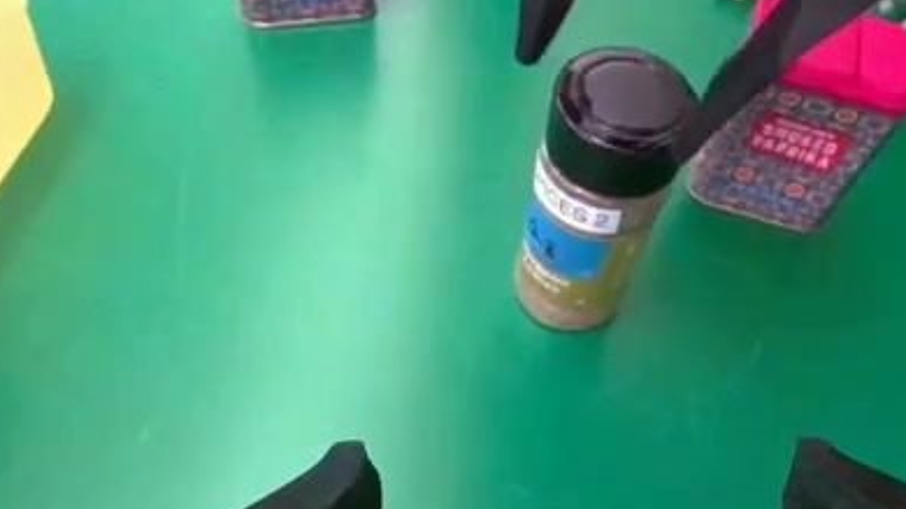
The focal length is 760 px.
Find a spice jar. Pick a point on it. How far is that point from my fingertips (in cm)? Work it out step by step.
Where the fingertips would meet: at (581, 483), depth ≈ 11.0 cm
Spice jar: at (621, 98), depth ≈ 21.6 cm
Ahead = object depth − fingertip depth = 21.6 − 11.0 = 10.6 cm
Right of the fingertips ≈ 2.2 cm
Down from the fingertips ≈ -9.2 cm
Straight-line distance = √(ahead² + right² + down²) = √(10.6² + 2.2² + (-9.2)²) = 14.2 cm
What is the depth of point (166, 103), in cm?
33.2
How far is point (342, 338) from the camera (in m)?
0.289
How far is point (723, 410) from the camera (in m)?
0.295
